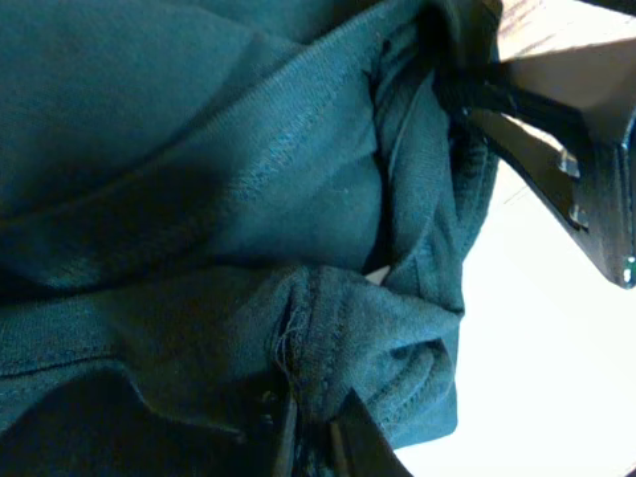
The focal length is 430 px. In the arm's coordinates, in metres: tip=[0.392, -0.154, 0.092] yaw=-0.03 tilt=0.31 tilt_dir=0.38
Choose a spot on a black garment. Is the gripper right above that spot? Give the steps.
Black garment: at (199, 153)
Going straight down, the gripper lands at: (276, 314)
Error right in the image ~ -0.017 m
Error up in the image ~ 0.044 m
Image right, in the arm's axes = (cos(yaw), sin(yaw)) = (cos(-0.03), sin(-0.03)) = (1.000, -0.030)
Image up, in the arm's axes = (-sin(yaw), cos(yaw)) = (0.030, 1.000)
Move = error right * image right + error up * image up = -0.017 * (1.000, -0.030) + 0.044 * (0.030, 1.000) = (-0.016, 0.045) m
Goal = tip + move = (0.392, -0.154) + (-0.016, 0.045) = (0.376, -0.109) m
Distance to move = sqrt((-0.016)**2 + 0.045**2) = 0.048 m
Lined up (within 0.02 m)? 0.048 >= 0.02, so no
